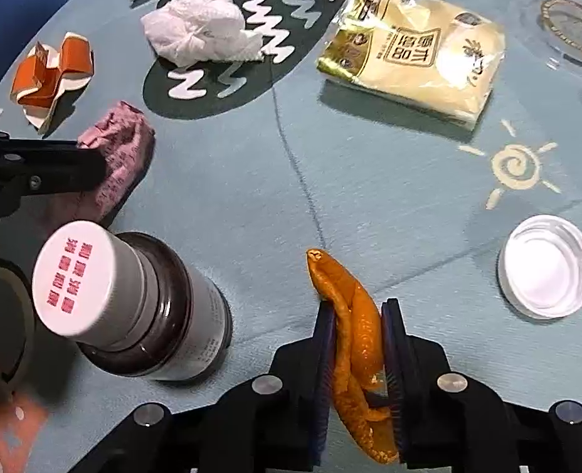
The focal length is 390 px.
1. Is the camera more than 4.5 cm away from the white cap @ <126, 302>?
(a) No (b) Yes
b
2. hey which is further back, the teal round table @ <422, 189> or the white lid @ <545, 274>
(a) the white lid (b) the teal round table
b
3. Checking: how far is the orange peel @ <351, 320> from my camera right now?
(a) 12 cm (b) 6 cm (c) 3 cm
a
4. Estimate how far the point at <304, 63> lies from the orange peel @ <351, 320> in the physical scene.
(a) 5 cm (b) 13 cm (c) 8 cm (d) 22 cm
b
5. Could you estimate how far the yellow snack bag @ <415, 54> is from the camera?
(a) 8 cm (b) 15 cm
b
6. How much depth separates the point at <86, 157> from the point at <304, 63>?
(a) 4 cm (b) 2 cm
a
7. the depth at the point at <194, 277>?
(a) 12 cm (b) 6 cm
a
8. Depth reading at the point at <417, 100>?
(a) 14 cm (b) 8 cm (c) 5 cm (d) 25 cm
a
